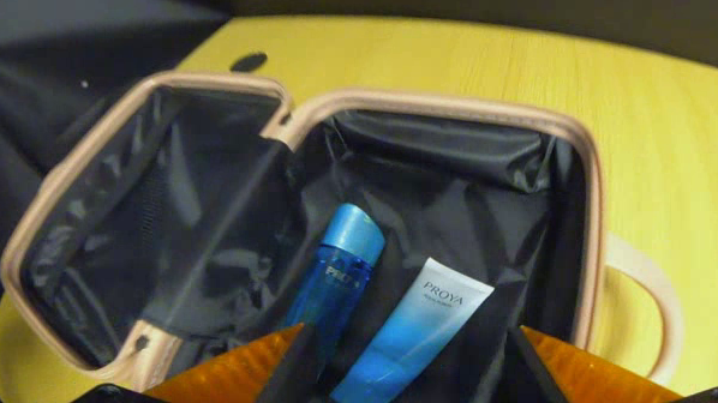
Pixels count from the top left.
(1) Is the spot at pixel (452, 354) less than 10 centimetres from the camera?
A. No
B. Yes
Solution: A. No
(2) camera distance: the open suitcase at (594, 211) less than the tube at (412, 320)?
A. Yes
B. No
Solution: A. Yes
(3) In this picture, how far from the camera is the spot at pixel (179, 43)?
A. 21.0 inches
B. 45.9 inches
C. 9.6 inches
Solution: A. 21.0 inches
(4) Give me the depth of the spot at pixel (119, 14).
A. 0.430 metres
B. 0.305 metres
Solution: A. 0.430 metres
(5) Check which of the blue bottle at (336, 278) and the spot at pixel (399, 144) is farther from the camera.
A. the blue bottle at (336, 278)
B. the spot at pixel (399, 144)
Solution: B. the spot at pixel (399, 144)
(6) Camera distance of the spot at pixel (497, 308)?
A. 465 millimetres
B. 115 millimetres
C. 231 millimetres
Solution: C. 231 millimetres
